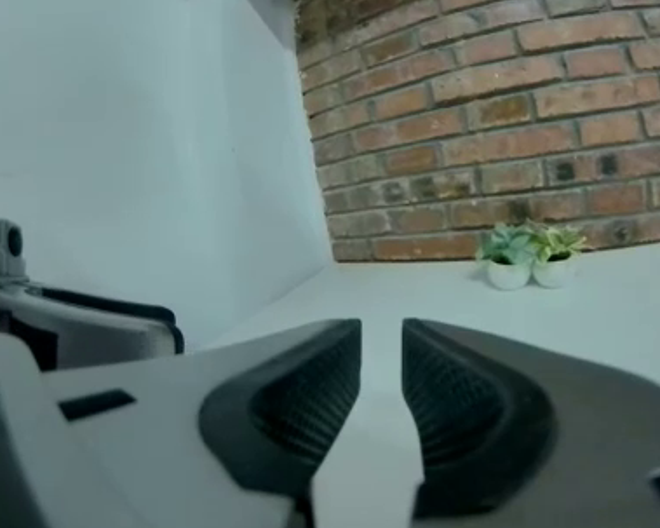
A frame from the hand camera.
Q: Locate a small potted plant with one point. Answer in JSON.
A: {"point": [525, 255]}
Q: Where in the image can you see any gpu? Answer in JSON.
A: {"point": null}
